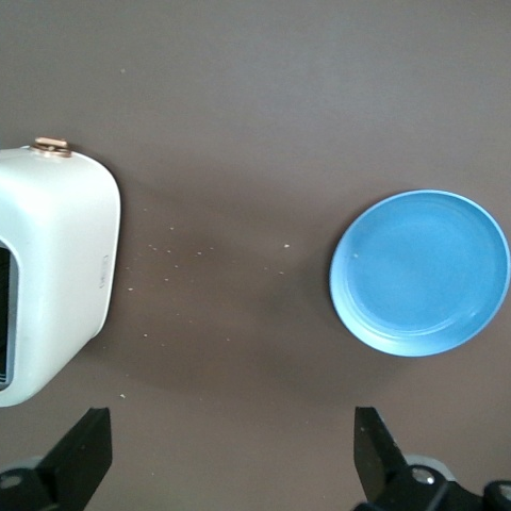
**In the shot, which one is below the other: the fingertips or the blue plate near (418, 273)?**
the fingertips

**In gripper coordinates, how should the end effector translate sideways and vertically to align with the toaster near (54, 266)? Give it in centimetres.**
left by 16.2; up by 4.1

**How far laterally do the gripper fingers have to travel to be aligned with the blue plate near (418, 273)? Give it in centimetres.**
right by 19.5

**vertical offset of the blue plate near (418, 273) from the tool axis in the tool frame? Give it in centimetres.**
up by 2.0

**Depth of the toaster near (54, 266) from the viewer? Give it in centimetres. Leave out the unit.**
34.5

